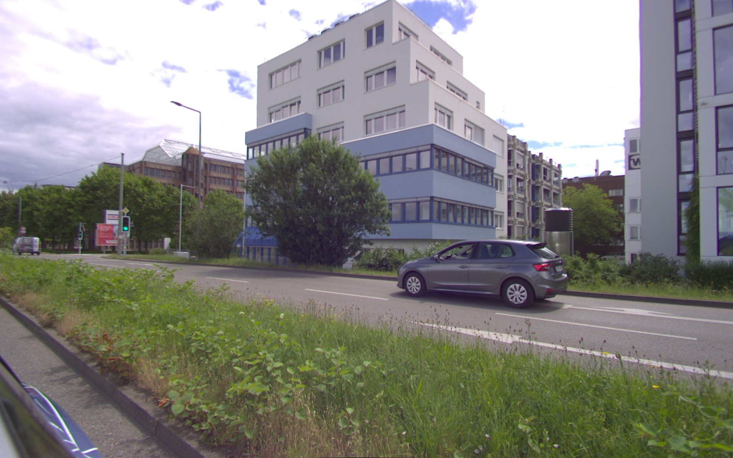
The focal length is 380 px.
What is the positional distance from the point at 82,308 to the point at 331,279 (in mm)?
8531

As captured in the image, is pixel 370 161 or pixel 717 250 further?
pixel 370 161

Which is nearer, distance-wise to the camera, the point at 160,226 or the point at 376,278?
the point at 376,278

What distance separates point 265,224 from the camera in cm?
1958

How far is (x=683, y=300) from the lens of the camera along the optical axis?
8.28 metres

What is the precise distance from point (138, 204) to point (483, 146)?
2142 inches

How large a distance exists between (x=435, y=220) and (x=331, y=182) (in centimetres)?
1266

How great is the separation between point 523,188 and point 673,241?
3681cm

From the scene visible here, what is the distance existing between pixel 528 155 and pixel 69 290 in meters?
66.5

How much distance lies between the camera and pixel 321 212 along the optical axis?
17.4 metres

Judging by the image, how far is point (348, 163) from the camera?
56.3ft

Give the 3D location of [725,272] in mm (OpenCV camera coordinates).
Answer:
(14974, 1784, 15644)

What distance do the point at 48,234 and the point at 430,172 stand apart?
74.3m

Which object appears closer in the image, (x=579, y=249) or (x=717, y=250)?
(x=579, y=249)

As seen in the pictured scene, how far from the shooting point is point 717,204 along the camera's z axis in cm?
1670

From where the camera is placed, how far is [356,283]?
12.9 m

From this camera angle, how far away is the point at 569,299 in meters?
7.30

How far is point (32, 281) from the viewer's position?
8.97m

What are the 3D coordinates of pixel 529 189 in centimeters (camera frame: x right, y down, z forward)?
(2794, -612, 6309)

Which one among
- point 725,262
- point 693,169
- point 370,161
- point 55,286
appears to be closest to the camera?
point 55,286

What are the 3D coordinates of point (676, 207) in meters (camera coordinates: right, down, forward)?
(18.42, -1.18, 22.20)

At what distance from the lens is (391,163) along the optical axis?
2934cm

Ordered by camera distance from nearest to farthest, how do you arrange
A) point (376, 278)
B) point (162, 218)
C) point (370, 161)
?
1. point (376, 278)
2. point (370, 161)
3. point (162, 218)
